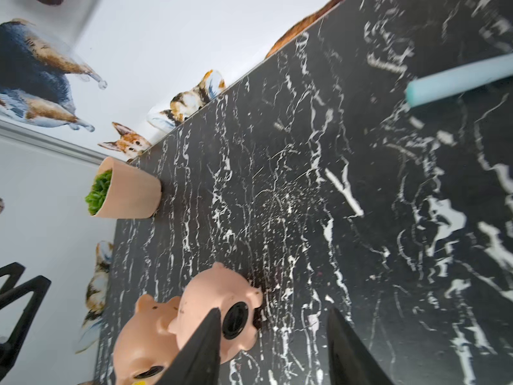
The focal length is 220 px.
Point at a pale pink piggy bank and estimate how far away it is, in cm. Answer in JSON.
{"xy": [217, 287], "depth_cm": 27.6}
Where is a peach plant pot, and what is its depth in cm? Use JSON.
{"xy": [134, 192], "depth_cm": 50.4}
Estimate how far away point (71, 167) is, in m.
0.679
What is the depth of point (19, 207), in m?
0.573
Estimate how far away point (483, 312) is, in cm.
19.3
